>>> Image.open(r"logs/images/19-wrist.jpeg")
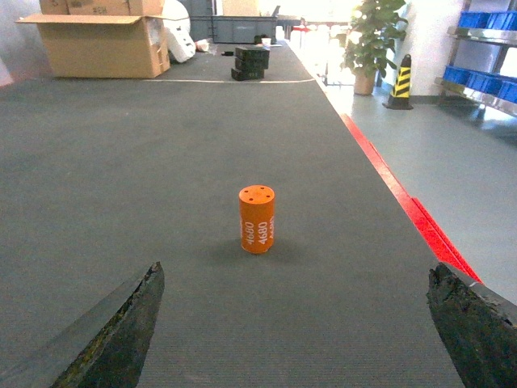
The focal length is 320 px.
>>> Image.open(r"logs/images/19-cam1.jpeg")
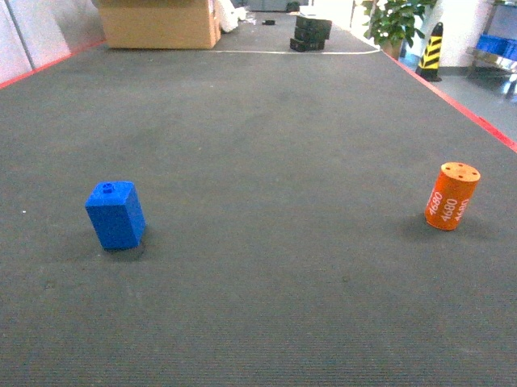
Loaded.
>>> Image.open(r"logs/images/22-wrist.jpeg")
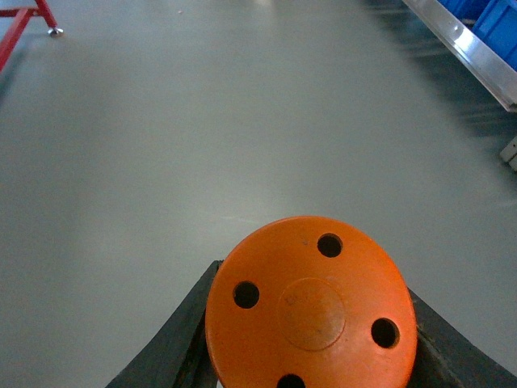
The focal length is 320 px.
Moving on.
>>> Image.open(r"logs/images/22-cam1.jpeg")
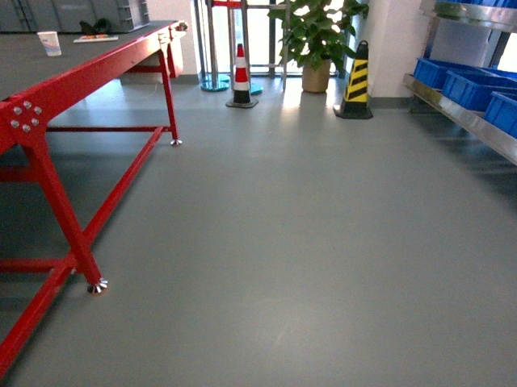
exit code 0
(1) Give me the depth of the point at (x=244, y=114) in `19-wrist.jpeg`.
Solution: In camera coordinates, the point at (x=244, y=114) in `19-wrist.jpeg` has a depth of 98.4 cm.
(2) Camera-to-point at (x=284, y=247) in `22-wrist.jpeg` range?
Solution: The range from the camera to the point at (x=284, y=247) in `22-wrist.jpeg` is 7.3 cm.
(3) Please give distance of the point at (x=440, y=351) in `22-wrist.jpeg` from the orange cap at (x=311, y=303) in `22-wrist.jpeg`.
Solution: The actual distance between the point at (x=440, y=351) in `22-wrist.jpeg` and the orange cap at (x=311, y=303) in `22-wrist.jpeg` is close to 3.1 cm.
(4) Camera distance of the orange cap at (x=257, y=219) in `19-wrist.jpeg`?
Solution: From the lens, the orange cap at (x=257, y=219) in `19-wrist.jpeg` is about 39.8 cm away.
